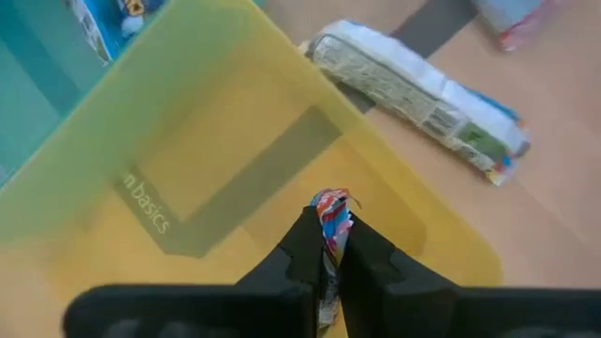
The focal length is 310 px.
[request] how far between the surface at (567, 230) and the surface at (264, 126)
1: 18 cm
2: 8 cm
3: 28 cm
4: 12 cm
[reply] 1
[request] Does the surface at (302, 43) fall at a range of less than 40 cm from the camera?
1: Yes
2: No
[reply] 1
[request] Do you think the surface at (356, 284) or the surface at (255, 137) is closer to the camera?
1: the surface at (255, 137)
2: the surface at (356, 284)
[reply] 2
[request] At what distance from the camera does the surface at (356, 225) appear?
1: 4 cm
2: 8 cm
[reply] 2
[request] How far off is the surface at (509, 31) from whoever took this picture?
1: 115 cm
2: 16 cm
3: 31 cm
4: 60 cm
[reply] 2
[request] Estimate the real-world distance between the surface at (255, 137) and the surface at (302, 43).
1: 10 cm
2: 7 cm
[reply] 2
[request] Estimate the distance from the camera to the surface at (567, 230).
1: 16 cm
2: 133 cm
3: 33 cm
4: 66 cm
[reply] 1
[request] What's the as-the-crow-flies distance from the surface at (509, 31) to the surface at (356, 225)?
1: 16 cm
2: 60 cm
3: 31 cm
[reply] 1
